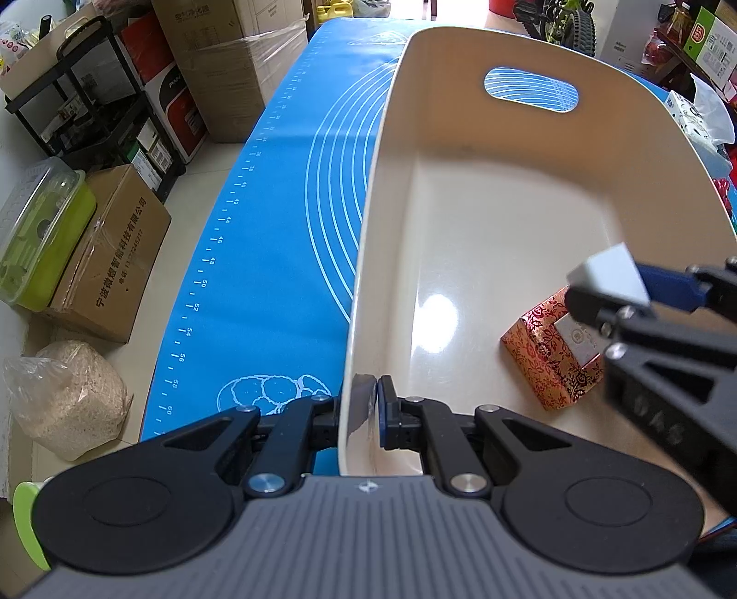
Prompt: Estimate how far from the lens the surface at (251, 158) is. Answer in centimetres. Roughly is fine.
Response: 29 cm

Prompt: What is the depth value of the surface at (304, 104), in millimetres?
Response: 316 mm

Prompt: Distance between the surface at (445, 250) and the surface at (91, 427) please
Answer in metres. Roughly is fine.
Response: 0.78 m

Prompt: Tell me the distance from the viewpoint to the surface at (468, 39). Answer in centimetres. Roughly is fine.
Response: 18 cm

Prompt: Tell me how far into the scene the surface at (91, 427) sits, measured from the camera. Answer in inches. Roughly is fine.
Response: 21 in

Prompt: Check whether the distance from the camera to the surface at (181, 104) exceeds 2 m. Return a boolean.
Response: false

